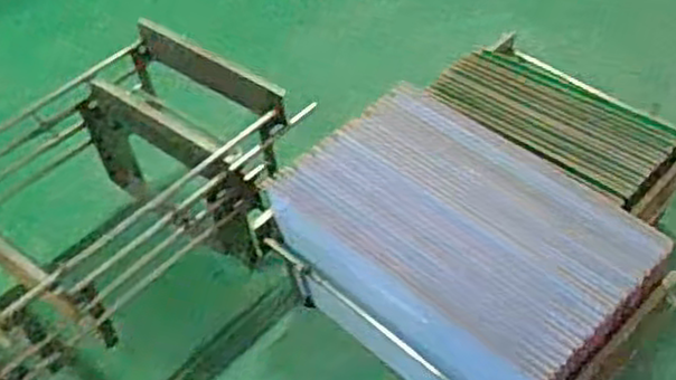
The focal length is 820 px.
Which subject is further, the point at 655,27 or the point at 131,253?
the point at 655,27

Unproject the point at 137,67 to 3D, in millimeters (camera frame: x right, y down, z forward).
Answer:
(-430, -264, 1862)

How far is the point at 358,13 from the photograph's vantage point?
2.576 m

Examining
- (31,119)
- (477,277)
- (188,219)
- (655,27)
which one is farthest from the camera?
(655,27)

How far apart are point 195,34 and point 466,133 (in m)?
1.455

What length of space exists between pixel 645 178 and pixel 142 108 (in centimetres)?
108.3

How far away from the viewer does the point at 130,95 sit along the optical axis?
73.62 inches

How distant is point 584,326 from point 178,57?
3.567 ft

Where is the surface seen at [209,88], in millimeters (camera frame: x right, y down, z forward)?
(-280, -224, 1889)

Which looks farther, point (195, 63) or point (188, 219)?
point (195, 63)

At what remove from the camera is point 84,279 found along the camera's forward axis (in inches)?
57.02

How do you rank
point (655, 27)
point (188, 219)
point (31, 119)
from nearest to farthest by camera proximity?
point (188, 219) < point (31, 119) < point (655, 27)

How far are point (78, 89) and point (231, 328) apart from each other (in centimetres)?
59.1

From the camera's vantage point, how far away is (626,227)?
1375mm

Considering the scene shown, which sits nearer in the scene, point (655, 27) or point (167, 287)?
point (167, 287)

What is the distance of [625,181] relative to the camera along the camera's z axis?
1.515m

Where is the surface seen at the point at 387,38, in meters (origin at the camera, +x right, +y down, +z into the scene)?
(0.156, -0.462, 2.539)

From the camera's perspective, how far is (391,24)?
2.548 meters

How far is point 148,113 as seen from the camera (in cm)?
187.4

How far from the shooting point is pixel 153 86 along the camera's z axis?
1.892 meters

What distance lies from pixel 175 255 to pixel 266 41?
1273mm

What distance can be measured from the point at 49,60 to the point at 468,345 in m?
1.861

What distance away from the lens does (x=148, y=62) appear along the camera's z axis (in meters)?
1.869
